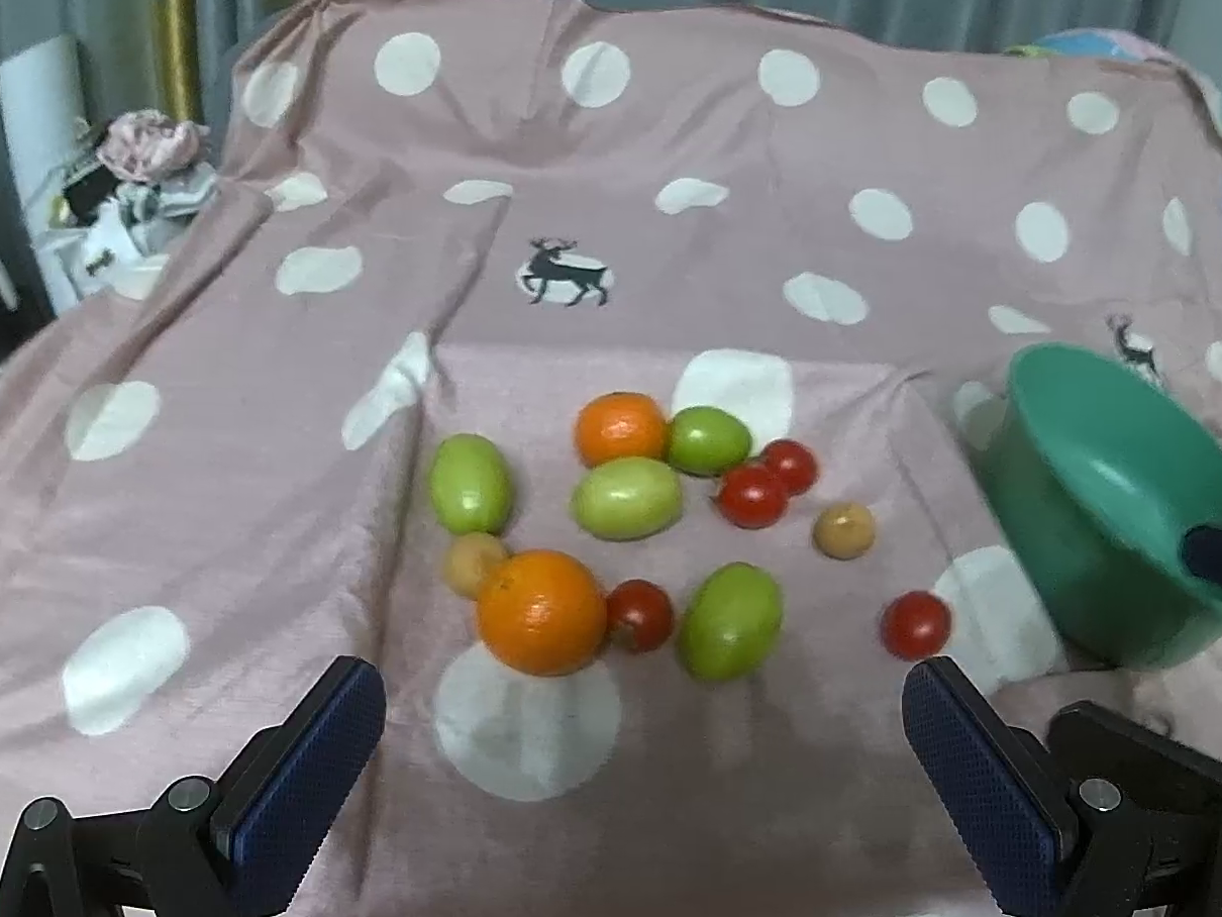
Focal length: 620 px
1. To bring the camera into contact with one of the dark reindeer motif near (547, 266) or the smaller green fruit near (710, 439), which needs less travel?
The smaller green fruit.
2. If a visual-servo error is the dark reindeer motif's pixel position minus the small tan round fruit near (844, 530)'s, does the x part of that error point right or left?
Left.
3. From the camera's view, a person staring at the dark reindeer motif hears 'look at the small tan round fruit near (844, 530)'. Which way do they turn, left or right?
Right.
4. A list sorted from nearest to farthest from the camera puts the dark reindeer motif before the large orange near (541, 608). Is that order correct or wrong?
Wrong.
